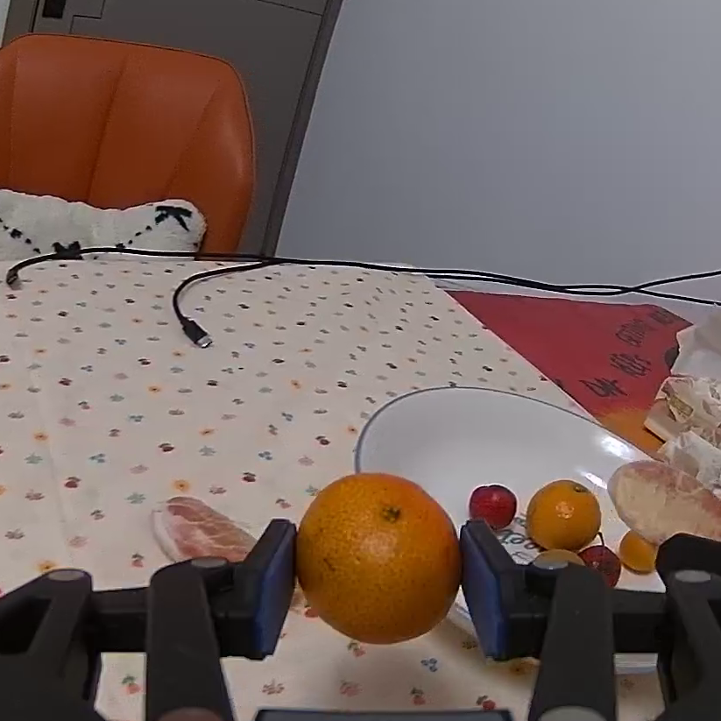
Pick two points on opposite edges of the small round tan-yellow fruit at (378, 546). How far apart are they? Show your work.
Physical span ≈ 3.9 cm
Edges: (378, 474), (378, 643)
Apparent span = 643 - 474 = 169 px
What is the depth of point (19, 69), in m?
0.72
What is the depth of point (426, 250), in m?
1.39
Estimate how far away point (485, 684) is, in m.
0.24
